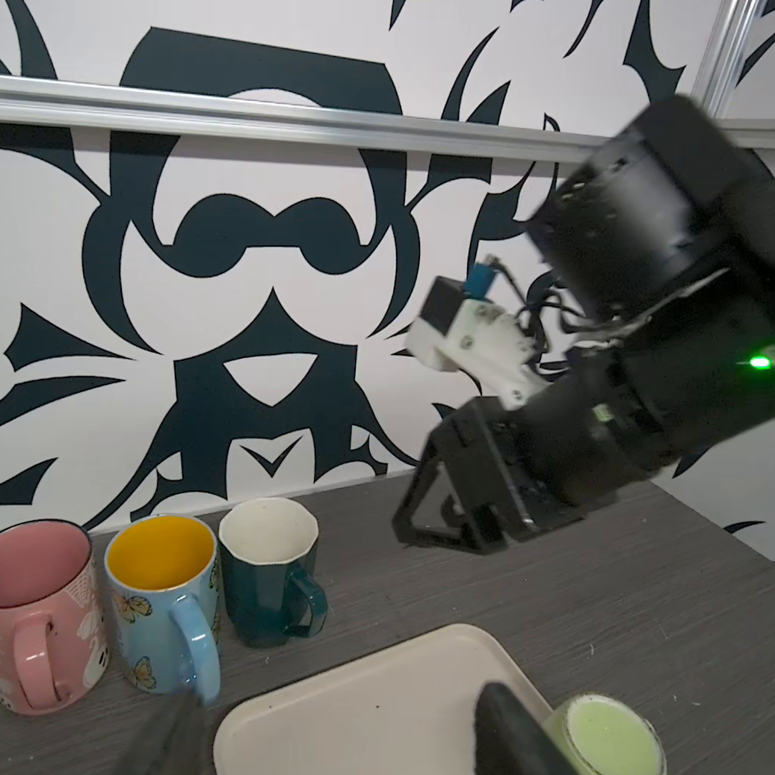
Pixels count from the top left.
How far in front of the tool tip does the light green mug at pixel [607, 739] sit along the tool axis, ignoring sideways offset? About 13.4 cm
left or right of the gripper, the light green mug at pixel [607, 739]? Right
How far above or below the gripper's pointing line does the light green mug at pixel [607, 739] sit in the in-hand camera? 21.2 cm down
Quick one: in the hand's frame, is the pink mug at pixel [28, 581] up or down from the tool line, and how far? 19.5 cm down
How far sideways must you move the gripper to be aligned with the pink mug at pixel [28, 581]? 24.2 cm to the left
